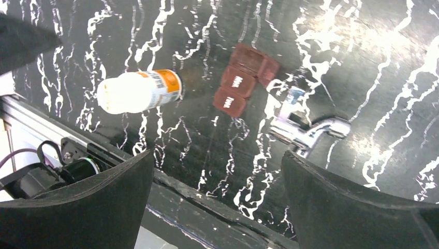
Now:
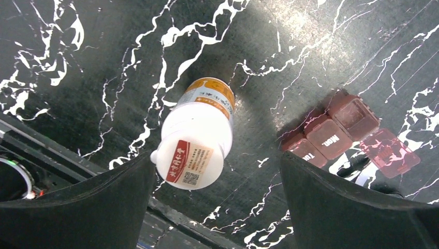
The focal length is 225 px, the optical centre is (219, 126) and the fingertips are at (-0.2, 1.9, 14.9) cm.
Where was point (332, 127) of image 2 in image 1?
[232, 71]
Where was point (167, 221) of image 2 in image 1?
[179, 194]
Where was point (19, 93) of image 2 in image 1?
[88, 115]
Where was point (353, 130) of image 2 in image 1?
[248, 68]
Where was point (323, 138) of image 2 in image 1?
[231, 81]
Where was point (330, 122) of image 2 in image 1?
[230, 68]
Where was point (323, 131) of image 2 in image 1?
[229, 76]
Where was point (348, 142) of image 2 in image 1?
[250, 79]
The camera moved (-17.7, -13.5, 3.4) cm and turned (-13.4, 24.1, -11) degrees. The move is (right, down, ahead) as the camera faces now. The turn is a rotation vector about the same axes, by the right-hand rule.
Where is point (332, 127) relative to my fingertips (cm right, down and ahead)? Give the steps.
In image 1: (232, 71)
Lens distortion: small
With the camera's turn undone = (232, 71) rotated by (13.4, -24.1, 11) degrees = (148, -1)
Shift in x = 148 − 332 = -184 px
Pixels from centre = 148 − 219 = -71 px
Depth = (focal length × move right − pixels from centre × move ahead) ÷ shift = (225 × (-17.7) − (-71) × 3.4) ÷ (-184) = (-3982.5 − (-241.4)) ÷ (-184) = -3741.1 ÷ (-184) = 20.3 cm
Right of the camera = (x − centre x) × depth ÷ focal length = (332 − 219) × 20.3 ÷ 225 = 10.2 cm
Down from the camera = (y − centre y) × depth ÷ focal length = (127 − 126) × 20.3 ÷ 225 = 0.1 cm
From the fingertips = (right, down, depth) − fingertips = (10.2, 0.1, 20.3) − (-0.2, 1.9, 14.9) = (10.4, -1.8, 5.4) cm
Between the fingers? no
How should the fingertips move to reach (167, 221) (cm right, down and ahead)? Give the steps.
In image 1: (179, 194)
Lens distortion: small
With the camera's turn undone = (179, 194) rotated by (13.4, -24.1, 11) degrees = (61, 126)
Shift in x = 61 − 167 = -106 px
Pixels from centre = 61 − 219 = -158 px
Depth = (focal length × move right − pixels from centre × move ahead) ÷ shift = (225 × (-17.7) − (-158) × 3.4) ÷ (-106) = (-3982.5 − (-537.2)) ÷ (-106) = -3445.3 ÷ (-106) = 32.5 cm
Right of the camera = (x − centre x) × depth ÷ focal length = (167 − 219) × 32.5 ÷ 225 = -7.5 cm
Down from the camera = (y − centre y) × depth ÷ focal length = (221 − 126) × 32.5 ÷ 225 = 13.7 cm
From the fingertips = (right, down, depth) − fingertips = (-7.5, 13.7, 32.5) − (-0.2, 1.9, 14.9) = (-7.3, 11.8, 17.6) cm
Between the fingers? no
